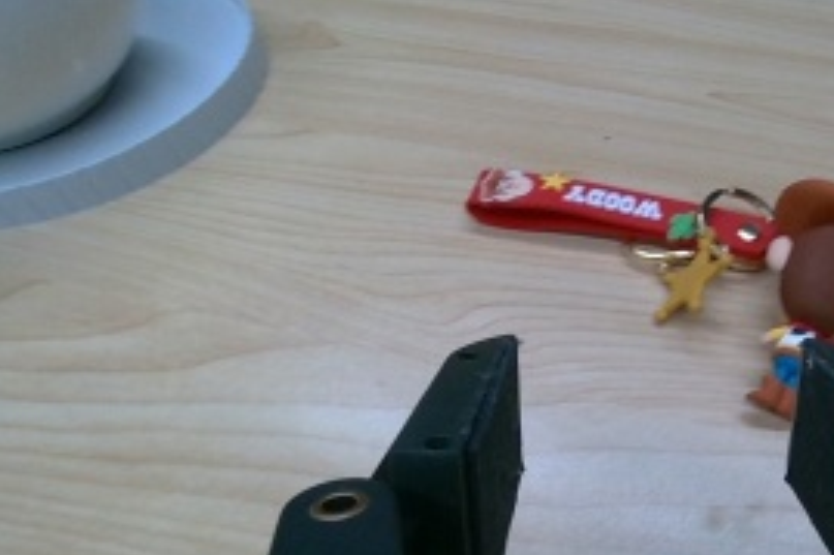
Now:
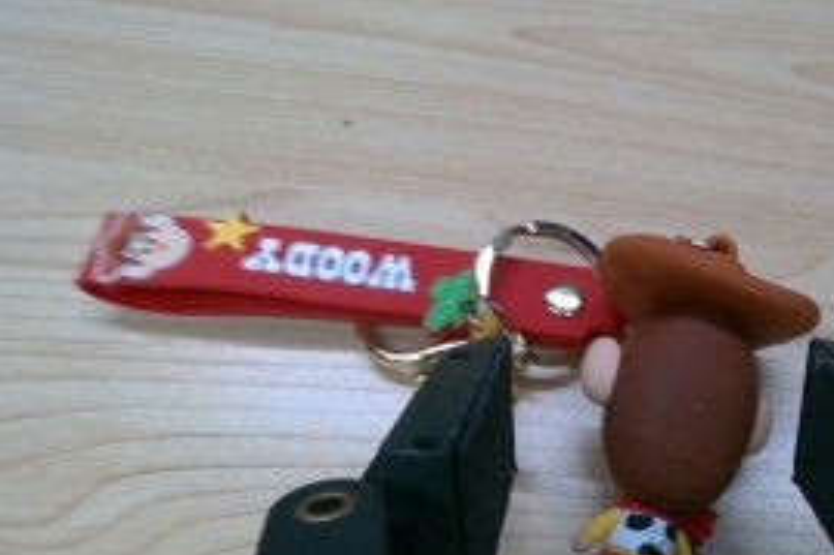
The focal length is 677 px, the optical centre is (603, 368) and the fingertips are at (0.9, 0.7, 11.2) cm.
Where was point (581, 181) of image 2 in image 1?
[754, 178]
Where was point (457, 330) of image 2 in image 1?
[685, 242]
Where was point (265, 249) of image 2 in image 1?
[575, 191]
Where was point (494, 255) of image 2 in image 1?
[706, 206]
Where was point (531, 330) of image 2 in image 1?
[731, 244]
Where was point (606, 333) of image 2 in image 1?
[783, 234]
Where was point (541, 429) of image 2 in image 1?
[731, 304]
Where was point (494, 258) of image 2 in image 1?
[706, 208]
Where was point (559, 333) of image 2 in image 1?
[746, 249]
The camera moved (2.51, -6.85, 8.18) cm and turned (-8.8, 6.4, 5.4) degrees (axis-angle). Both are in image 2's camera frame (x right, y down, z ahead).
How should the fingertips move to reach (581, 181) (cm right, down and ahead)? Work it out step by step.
Match in image 1: (754, 178)
Lens distortion: small
Without the rotation = (754, 178) rotated by (8.8, -6.4, -5.4) degrees = (658, 54)
Disparity in y = 54 - 181 = -127 px
Pixels from centre = 54 - 368 = -314 px
Depth = (focal length * move down - pixels from centre * move ahead) / disparity = (677 * (-6.85) - (-314) * 8.18) / (-127) = (-4637.45 - (-2568.52)) / (-127) = -2068.93 / (-127) = 16.3 cm
Right of the camera = (x - centre x) * depth / focal length = (581 - 603) * 16.3 / 677 = -0.5 cm
Down from the camera = (y - centre y) * depth / focal length = (181 - 368) * 16.3 / 677 = -4.5 cm
From the fingertips = (right, down, depth) - fingertips = (-0.5, -4.5, 16.3) - (0.9, 0.7, 11.2) = (-1.4, -5.2, 5.1) cm
Between the fingers? no
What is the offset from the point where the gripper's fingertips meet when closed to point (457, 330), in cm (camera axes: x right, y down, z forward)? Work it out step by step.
Match in image 1: (685, 242)
Lens distortion: small
Without the rotation = (685, 242) rotated by (8.8, -6.4, -5.4) degrees = (593, 128)
Disparity in y = 128 - 330 = -202 px
Pixels from centre = 128 - 368 = -240 px
Depth = (focal length * move down - pixels from centre * move ahead) / disparity = (677 * (-6.85) - (-240) * 8.18) / (-202) = (-4637.45 - (-1963.2)) / (-202) = -2674.25 / (-202) = 13.2 cm
Right of the camera = (x - centre x) * depth / focal length = (457 - 603) * 13.2 / 677 = -2.8 cm
Down from the camera = (y - centre y) * depth / focal length = (330 - 368) * 13.2 / 677 = -0.7 cm
From the fingertips = (right, down, depth) - fingertips = (-2.8, -0.7, 13.2) - (0.9, 0.7, 11.2) = (-3.7, -1.4, 2.0) cm
Between the fingers? no
